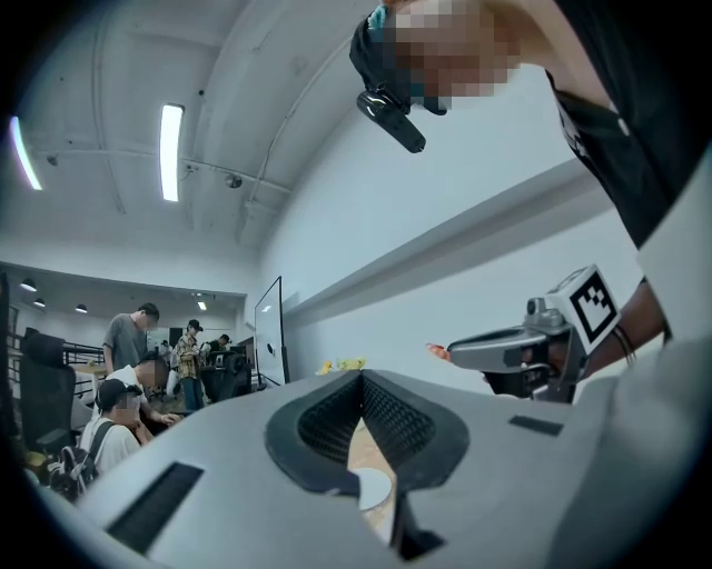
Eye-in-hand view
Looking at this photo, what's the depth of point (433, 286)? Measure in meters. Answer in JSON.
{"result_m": 0.730}
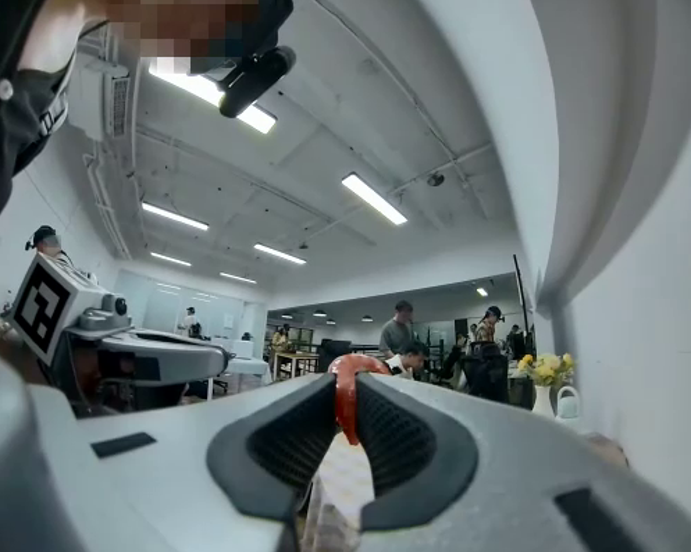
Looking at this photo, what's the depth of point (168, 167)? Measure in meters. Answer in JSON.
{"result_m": 2.762}
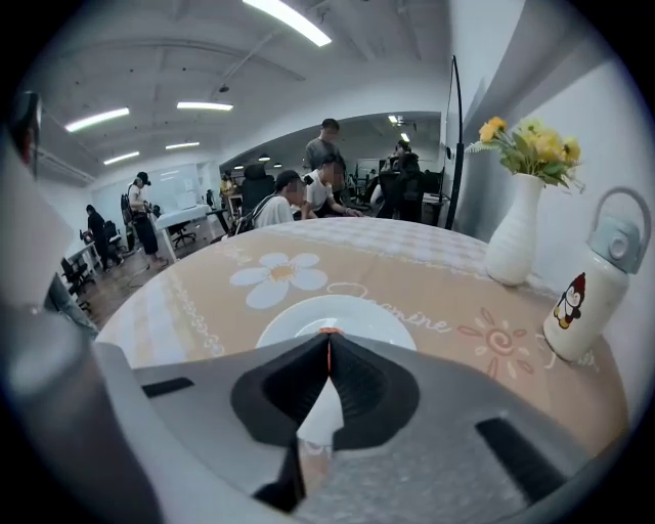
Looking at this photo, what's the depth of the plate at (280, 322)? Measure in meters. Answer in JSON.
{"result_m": 0.163}
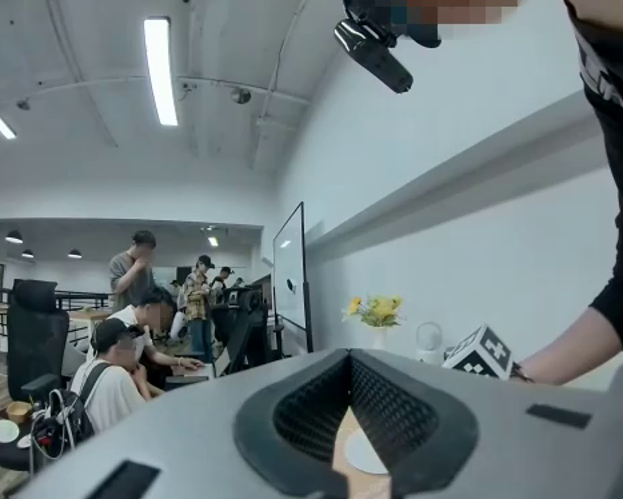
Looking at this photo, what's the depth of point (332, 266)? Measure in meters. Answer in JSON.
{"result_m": 1.647}
